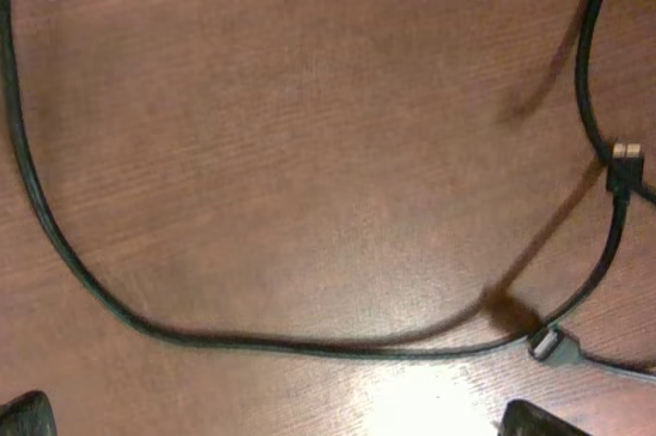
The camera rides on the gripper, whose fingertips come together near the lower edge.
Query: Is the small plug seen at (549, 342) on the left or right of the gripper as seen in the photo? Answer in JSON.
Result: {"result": "right"}
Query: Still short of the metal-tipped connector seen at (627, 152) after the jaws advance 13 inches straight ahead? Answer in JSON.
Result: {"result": false}
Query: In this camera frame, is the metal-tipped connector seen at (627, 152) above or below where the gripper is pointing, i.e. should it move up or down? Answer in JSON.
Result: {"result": "up"}
